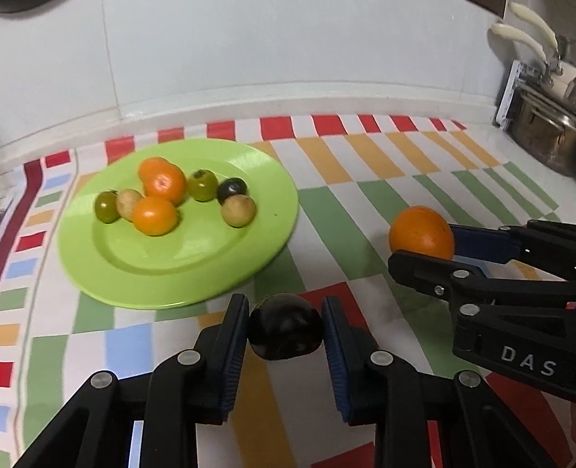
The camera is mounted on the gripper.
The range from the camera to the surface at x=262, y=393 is 15.1 cm.
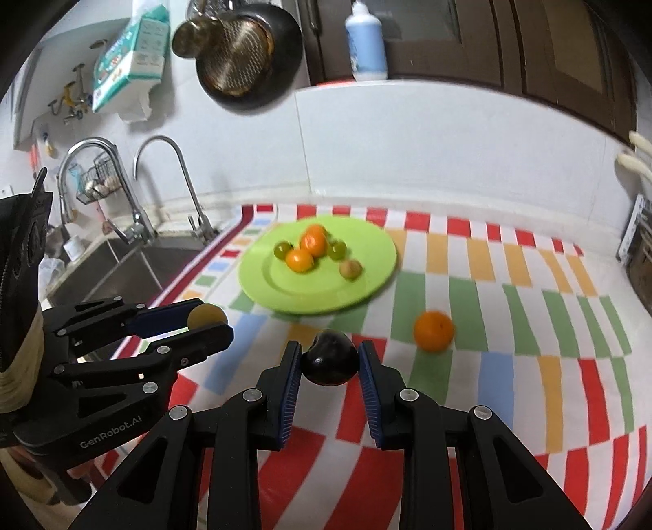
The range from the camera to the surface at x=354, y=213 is 44.0 cm.
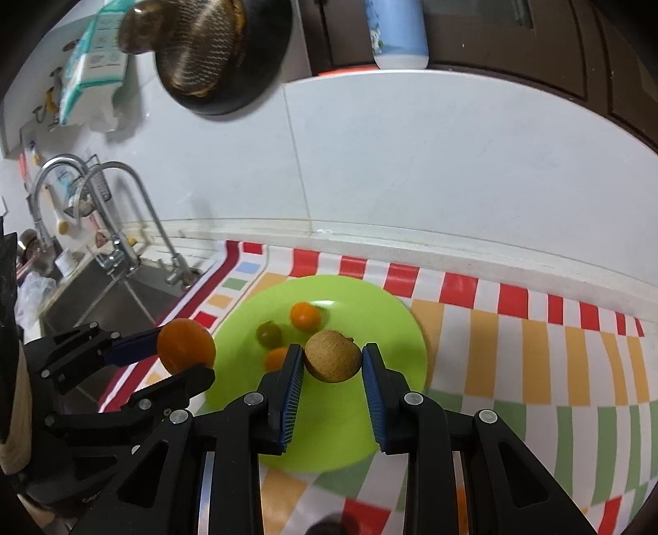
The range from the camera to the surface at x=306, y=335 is 26.1 cm.
